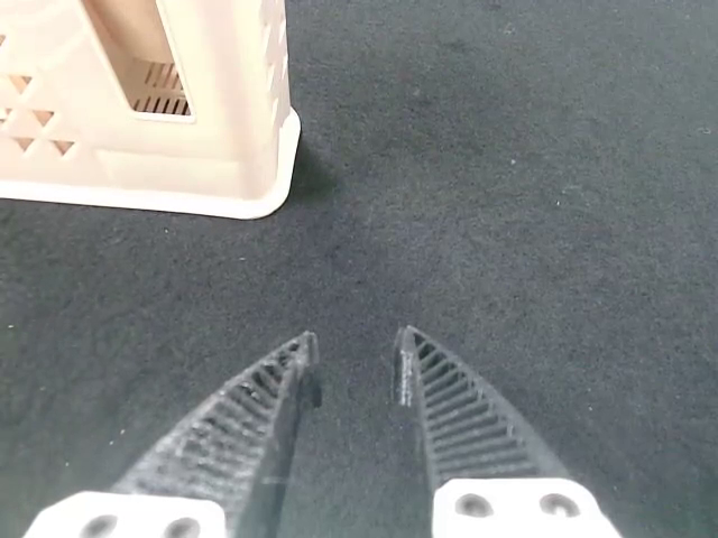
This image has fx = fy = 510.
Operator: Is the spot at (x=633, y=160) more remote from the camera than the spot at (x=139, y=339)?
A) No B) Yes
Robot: B) Yes
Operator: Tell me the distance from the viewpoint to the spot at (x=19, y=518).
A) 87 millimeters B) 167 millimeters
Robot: B) 167 millimeters
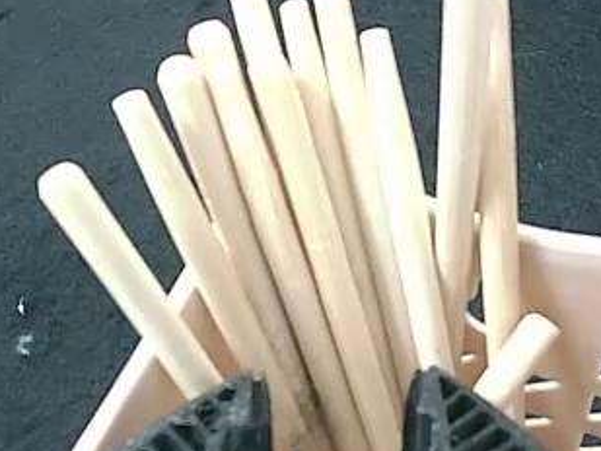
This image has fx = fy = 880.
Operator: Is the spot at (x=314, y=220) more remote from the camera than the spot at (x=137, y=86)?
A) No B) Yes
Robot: A) No
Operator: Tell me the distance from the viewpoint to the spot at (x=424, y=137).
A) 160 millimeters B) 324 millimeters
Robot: B) 324 millimeters
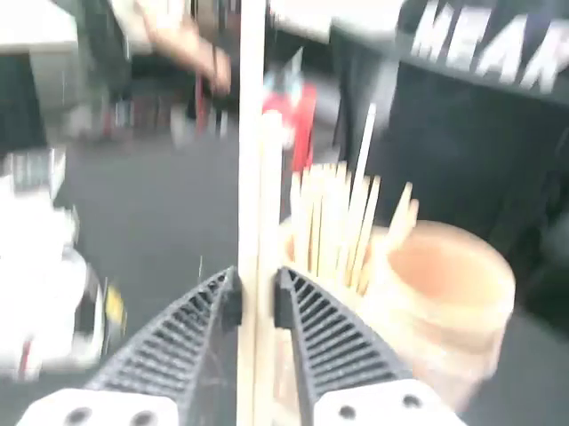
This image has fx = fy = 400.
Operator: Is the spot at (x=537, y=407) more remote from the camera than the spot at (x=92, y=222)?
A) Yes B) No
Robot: B) No
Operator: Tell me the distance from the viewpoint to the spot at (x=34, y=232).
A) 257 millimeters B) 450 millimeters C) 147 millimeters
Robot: B) 450 millimeters
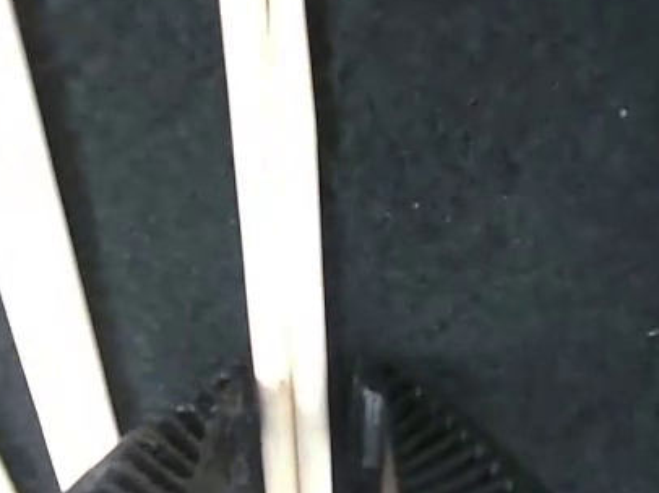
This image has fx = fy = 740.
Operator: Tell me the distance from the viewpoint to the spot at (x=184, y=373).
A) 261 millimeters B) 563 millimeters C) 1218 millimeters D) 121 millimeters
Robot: D) 121 millimeters
